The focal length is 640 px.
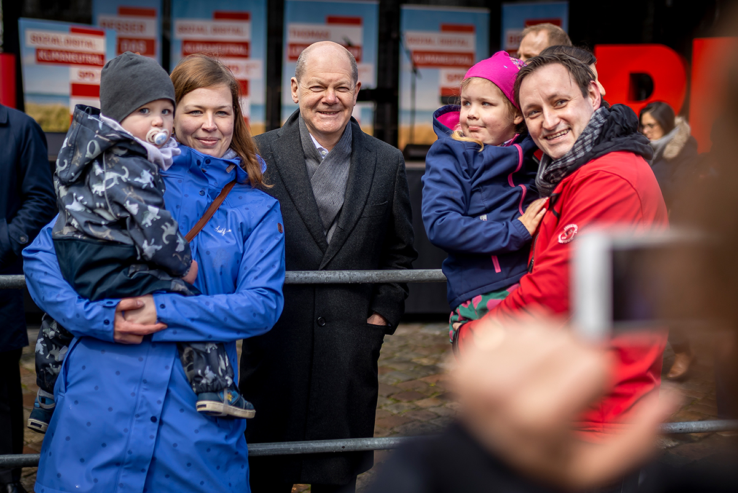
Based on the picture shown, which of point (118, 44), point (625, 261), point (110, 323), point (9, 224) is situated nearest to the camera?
point (625, 261)

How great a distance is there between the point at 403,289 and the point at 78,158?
1.50 metres

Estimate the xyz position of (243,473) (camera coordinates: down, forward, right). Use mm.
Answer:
(715, 2025, -398)

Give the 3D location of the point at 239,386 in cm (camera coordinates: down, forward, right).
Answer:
(58, 267, -54)

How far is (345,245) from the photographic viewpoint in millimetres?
2711

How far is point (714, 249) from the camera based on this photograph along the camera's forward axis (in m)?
0.59

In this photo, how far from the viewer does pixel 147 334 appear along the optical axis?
6.20 ft

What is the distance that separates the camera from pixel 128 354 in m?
1.89

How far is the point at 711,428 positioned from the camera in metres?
2.44

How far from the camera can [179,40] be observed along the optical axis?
10.2 metres

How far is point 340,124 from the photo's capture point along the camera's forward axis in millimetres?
2785

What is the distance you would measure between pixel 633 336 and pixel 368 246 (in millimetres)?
2220

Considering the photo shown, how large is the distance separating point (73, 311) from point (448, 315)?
5.66 metres

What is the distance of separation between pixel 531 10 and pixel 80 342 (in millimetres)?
10117

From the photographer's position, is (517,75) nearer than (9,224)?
Yes

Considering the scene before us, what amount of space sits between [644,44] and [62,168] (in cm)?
1007

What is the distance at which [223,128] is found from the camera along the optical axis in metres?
2.30

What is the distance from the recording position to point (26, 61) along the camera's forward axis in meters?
9.12

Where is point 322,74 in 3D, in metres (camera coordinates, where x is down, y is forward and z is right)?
(-0.74, 2.78, -0.20)

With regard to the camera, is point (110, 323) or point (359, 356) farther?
point (359, 356)

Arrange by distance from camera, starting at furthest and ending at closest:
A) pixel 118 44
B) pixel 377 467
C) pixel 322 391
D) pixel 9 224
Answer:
pixel 118 44
pixel 9 224
pixel 322 391
pixel 377 467

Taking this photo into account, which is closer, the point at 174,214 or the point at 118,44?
the point at 174,214

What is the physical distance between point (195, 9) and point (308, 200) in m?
8.69
